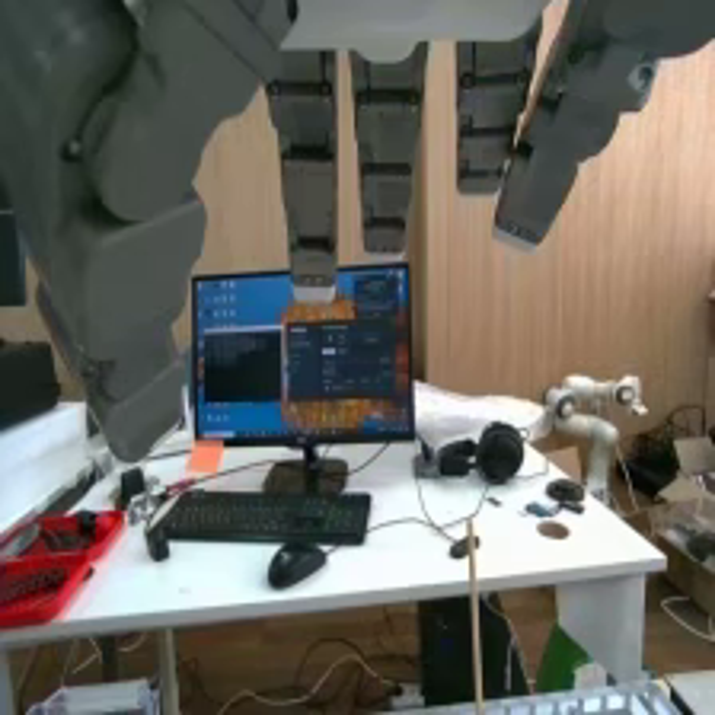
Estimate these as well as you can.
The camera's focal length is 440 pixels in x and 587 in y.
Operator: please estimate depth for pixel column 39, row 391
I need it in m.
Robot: ~1.13 m.
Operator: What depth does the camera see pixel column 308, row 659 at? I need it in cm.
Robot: ~164 cm.
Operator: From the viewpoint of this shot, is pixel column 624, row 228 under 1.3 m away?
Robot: No.
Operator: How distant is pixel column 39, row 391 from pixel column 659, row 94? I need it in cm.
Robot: ~350 cm.
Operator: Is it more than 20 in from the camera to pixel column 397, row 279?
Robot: Yes.
